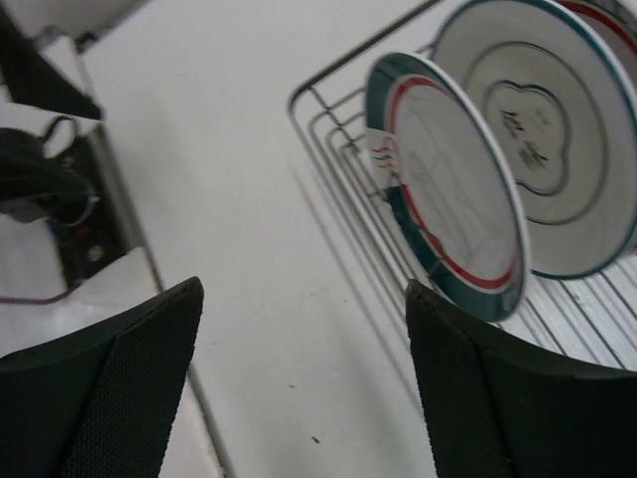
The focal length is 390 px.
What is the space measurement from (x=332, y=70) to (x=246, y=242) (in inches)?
8.73

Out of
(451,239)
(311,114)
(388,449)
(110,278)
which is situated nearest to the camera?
(451,239)

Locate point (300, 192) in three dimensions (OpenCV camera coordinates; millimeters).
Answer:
(-21, -58, 432)

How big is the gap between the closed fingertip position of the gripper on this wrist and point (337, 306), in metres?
0.249

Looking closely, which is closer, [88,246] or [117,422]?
[117,422]

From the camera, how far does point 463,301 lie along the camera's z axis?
12.44 inches

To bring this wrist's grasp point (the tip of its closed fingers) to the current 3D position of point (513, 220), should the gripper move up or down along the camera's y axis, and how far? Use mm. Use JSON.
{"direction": "up", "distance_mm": 29}

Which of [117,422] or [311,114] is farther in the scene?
[311,114]

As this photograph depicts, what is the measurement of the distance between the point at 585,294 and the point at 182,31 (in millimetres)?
579

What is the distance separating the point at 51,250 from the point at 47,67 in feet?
0.929

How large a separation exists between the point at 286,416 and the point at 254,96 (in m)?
0.368

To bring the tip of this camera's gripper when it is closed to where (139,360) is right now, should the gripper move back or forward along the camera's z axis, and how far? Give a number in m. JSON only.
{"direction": "back", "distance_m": 0.050}

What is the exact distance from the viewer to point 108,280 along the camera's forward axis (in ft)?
1.583

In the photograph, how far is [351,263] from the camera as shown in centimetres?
39.8

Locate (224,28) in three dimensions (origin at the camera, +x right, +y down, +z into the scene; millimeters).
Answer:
(-126, -289, 516)

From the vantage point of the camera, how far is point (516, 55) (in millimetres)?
242

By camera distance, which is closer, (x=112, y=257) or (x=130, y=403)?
(x=130, y=403)

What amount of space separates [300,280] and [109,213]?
279 mm

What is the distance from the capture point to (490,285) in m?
0.265

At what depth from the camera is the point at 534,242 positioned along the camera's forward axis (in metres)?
0.296

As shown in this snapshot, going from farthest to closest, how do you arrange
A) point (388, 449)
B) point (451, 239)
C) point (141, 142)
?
point (141, 142), point (388, 449), point (451, 239)

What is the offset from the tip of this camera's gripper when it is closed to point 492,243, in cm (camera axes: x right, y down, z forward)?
(11.5, -1.7, 9.5)

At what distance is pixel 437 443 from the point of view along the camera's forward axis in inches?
4.41

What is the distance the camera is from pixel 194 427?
1.340 feet

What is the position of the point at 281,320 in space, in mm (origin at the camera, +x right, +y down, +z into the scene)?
(-39, 79, 408)

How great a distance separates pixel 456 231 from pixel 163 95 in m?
0.436

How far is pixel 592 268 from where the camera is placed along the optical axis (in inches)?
9.48
